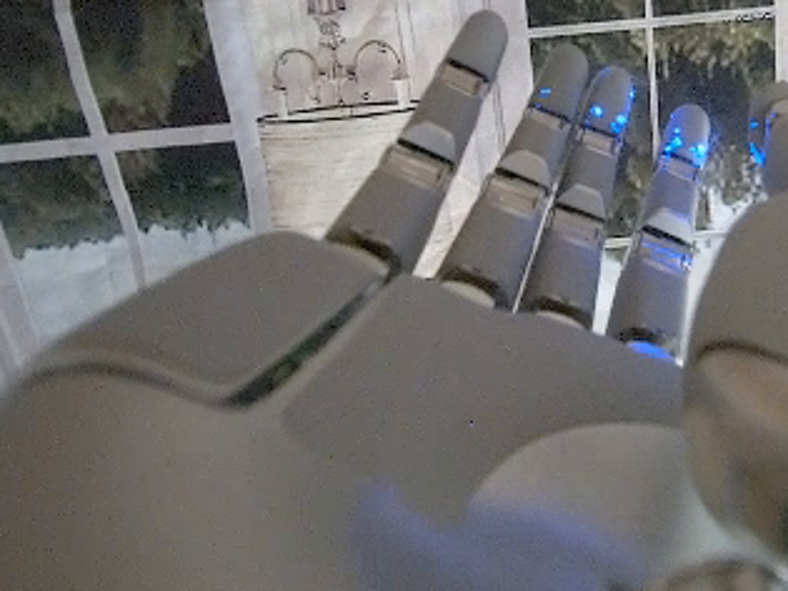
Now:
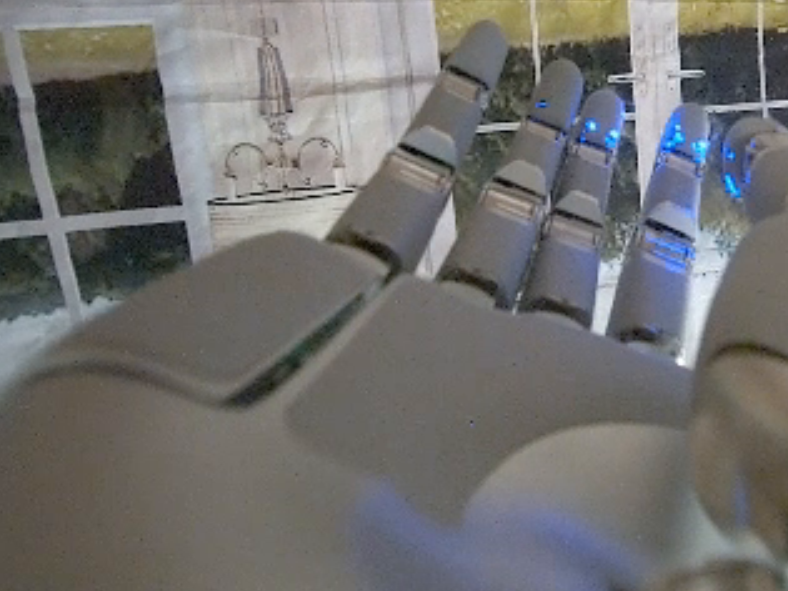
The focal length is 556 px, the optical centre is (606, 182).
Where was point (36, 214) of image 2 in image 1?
[83, 130]
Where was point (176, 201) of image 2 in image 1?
[224, 118]
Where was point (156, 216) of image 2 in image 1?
[205, 135]
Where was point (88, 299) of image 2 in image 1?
[145, 227]
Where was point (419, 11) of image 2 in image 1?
out of view
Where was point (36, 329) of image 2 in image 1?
[98, 257]
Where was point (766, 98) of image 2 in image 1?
out of view
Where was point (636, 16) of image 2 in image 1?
out of view
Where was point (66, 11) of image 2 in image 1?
out of view
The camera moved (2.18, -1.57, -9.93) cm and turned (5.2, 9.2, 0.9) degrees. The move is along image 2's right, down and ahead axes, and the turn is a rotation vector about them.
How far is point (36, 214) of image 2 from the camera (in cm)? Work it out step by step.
In image 1: (83, 130)
Lens distortion: small
With the camera's turn undone = (83, 130) rotated by (-5.2, -9.2, -0.9) degrees = (-115, 186)
Shift in x = -115 − 36 = -151 px
Pixels from centre = -115 − 606 = -721 px
Depth = (focal length × move right − pixels from centre × move ahead) ÷ shift = (556 × 2.18 − (-721) × (-9.93)) ÷ (-151) = (1212.08 − 7159.53) ÷ (-151) = -5947.45 ÷ (-151) = 39.4 cm
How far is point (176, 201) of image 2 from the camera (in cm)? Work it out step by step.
In image 1: (224, 118)
Lens distortion: small
With the camera's turn undone = (224, 118) rotated by (-5.2, -9.2, -0.9) degrees = (77, 171)
Shift in x = 77 − 176 = -99 px
Pixels from centre = 77 − 606 = -529 px
Depth = (focal length × move right − pixels from centre × move ahead) ÷ shift = (556 × 2.18 − (-529) × (-9.93)) ÷ (-99) = (1212.08 − 5252.97) ÷ (-99) = -4040.89 ÷ (-99) = 40.8 cm
